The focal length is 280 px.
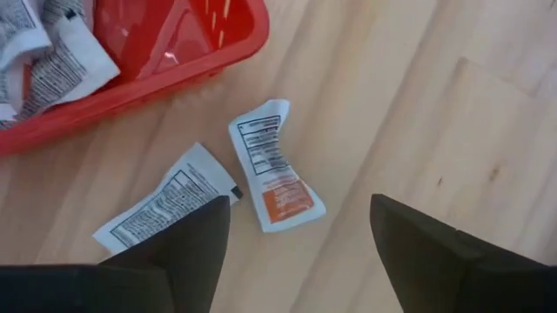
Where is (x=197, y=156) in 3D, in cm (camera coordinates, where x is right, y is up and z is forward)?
(-3.5, 0.1, 12.4)

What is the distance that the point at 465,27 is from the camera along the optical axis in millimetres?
138

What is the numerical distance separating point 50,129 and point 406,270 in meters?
0.109

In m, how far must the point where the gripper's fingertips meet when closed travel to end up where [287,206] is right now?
0.020

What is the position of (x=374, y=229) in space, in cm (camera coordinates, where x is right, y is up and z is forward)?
(3.6, -2.6, 10.3)

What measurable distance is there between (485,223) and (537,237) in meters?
0.032

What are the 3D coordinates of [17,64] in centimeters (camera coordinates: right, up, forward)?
(-9.7, 3.5, 10.4)

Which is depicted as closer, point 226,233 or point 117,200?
point 226,233

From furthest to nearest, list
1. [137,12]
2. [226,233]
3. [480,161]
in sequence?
[480,161]
[137,12]
[226,233]

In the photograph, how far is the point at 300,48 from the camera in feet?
0.427

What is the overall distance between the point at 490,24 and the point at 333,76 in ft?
0.279

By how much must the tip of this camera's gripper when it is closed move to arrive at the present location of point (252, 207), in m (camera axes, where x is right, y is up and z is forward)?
(-0.022, -0.004, 0.022)

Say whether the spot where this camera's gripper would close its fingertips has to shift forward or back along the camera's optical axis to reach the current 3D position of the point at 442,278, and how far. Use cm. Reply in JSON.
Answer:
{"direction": "back", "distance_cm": 4.1}

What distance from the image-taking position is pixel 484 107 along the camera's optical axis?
5.56 inches

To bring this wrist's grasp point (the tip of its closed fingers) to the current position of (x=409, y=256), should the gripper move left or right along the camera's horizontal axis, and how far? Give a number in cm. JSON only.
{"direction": "right", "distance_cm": 2.8}

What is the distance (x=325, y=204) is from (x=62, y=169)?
0.119 metres

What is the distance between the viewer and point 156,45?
0.122 meters

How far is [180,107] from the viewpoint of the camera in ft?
0.413

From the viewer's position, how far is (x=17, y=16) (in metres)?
0.099

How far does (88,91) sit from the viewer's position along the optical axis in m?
0.114

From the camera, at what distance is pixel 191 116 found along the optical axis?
4.99 inches

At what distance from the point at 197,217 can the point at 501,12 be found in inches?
6.80

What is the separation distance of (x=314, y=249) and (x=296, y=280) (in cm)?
1.7

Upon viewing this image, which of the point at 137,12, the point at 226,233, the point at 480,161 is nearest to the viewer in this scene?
the point at 226,233

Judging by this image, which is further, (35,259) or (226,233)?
(35,259)

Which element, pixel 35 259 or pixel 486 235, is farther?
pixel 486 235

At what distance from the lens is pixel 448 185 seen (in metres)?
0.141
